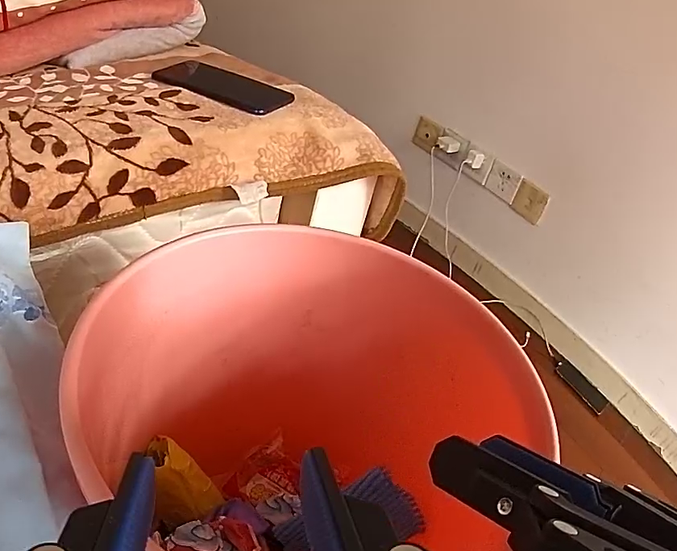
<question>Depth of point (263, 335) from the viewer in mm?</question>
<answer>Around 314 mm.</answer>
<question>Give an estimate of the distance between point (380, 536) and point (143, 465). In mm, please.</question>
<answer>Around 56 mm.</answer>
<question>From where the camera is, is point (630, 473) the more distant one compared to point (562, 502)? Reply YES or NO.</question>
<answer>YES.</answer>
<question>Point (380, 536) is how far from the camera in mm?</question>
<answer>Around 84 mm.</answer>
<question>which is nearer, point (250, 169) or point (143, 465)</question>
<answer>Point (143, 465).</answer>
<question>Find the depth of point (345, 327). In mm, please.</question>
<answer>Around 318 mm.</answer>
<question>If you measured straight from point (263, 335) to point (630, 473) with a ruler, what would you get in mm?</question>
<answer>Around 1030 mm.</answer>
<question>how far is it point (562, 502) to point (250, 169)
In mm, please.</question>
<answer>Around 385 mm.</answer>
